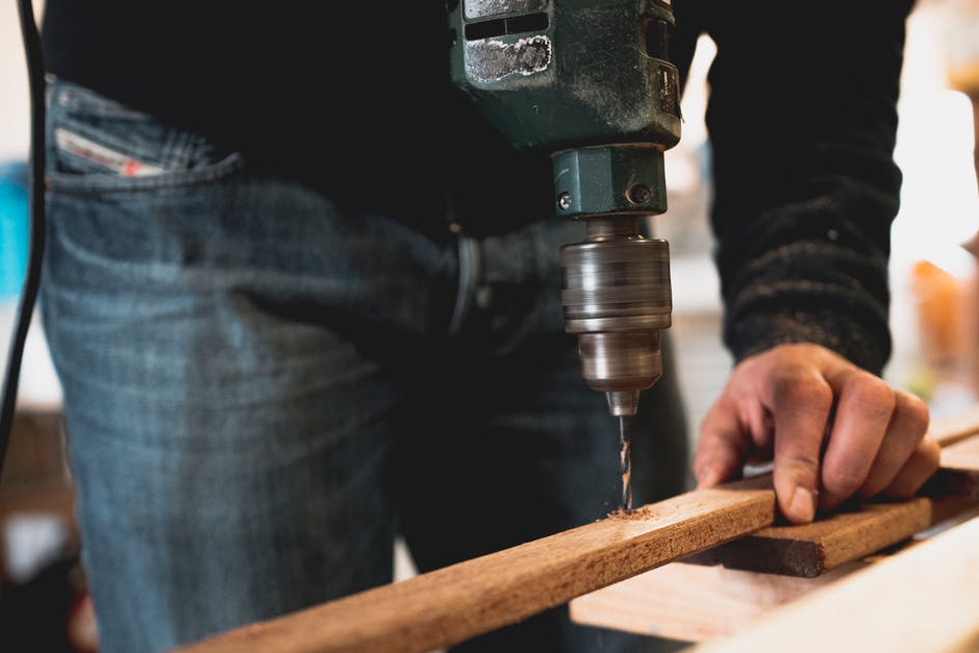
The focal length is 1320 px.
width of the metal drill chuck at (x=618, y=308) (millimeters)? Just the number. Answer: 45
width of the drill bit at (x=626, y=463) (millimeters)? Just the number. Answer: 5
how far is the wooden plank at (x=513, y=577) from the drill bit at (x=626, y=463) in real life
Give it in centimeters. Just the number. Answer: 14.0
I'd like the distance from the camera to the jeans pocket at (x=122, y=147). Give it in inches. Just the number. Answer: 28.6
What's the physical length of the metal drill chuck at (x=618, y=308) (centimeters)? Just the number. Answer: 8.6
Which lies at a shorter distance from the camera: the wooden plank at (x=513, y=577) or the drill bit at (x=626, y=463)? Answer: wooden plank
